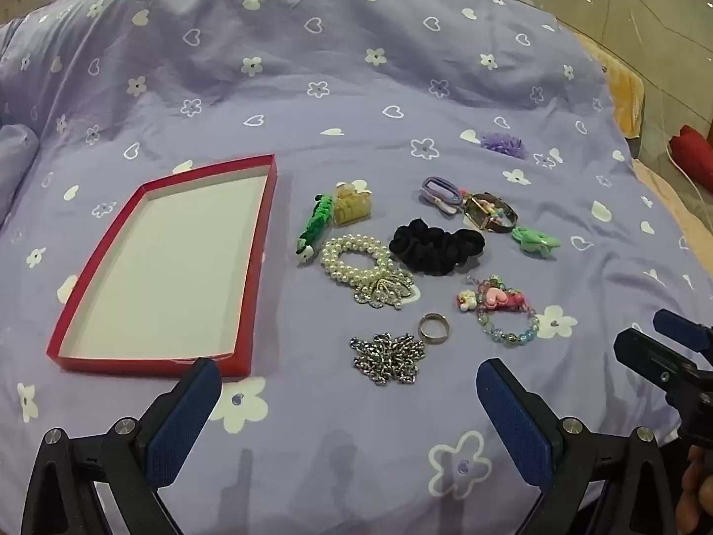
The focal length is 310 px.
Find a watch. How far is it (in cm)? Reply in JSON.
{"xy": [489, 210], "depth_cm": 30.3}
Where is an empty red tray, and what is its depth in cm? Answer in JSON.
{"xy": [165, 270], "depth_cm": 27.2}
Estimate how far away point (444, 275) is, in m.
0.260
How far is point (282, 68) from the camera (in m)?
0.487
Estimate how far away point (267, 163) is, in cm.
37.4
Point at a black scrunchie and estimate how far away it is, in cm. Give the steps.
Pixel: (435, 245)
Endpoints: (391, 240), (473, 257)
Apparent size = sqrt((473 - 391)^2 + (257 - 240)^2) = 84 px
True size ≈ 7.7 cm
Distance from the camera = focal length * true size / apparent size = 310 * 7.7 / 84 = 28.4 cm
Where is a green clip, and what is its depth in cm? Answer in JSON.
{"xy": [316, 225], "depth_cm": 27.4}
